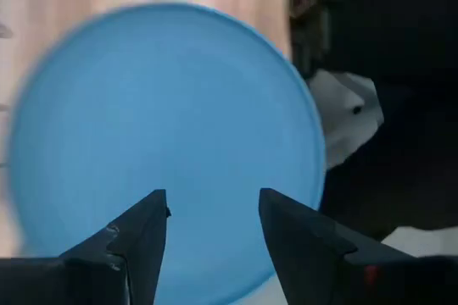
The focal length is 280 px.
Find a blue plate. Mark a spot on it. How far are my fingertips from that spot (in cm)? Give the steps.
Where the fingertips would meet: pixel (215, 203), depth ≈ 11.0 cm
Blue plate: pixel (162, 119), depth ≈ 23.9 cm
Forward = object depth − fingertip depth = 23.9 − 11.0 = 12.9 cm
Right of the fingertips ≈ -3.4 cm
Down from the fingertips ≈ -5.1 cm
Straight-line distance = √(forward² + right² + down²) = √(12.9² + (-3.4)² + (-5.1)²) = 14.3 cm
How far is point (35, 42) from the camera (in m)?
0.250
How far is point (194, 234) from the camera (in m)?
0.236
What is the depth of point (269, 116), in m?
0.243
